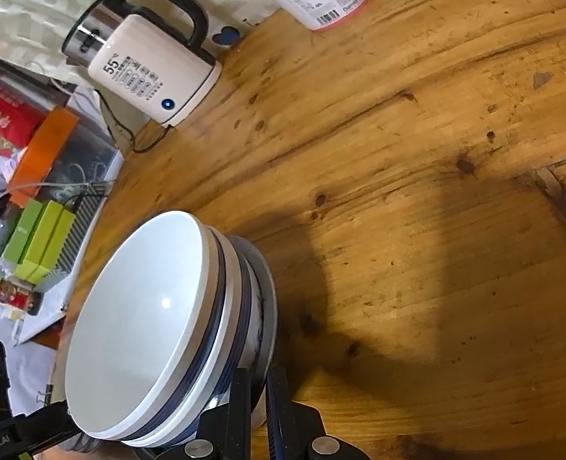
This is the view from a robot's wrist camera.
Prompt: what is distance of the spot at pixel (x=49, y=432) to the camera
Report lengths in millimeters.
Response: 134 millimeters from the camera.

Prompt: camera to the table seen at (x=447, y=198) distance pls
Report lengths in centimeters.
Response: Estimated at 15.4 centimeters.

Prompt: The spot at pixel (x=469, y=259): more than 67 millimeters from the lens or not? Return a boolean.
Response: True

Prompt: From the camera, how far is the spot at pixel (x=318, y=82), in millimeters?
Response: The camera is 289 millimeters from the spot at pixel (x=318, y=82).

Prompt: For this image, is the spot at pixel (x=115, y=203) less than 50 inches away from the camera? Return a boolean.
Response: True

